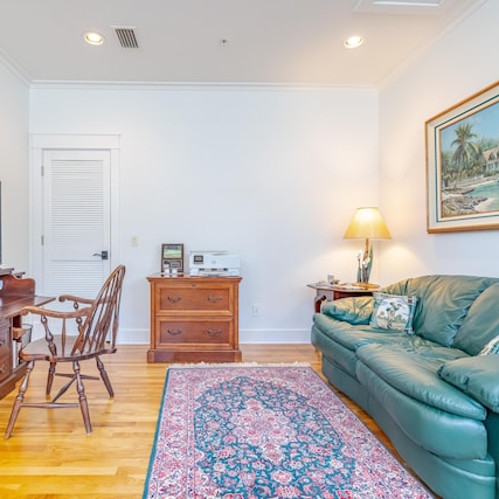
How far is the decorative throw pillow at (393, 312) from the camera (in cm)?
230.9
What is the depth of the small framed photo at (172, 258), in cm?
339.1
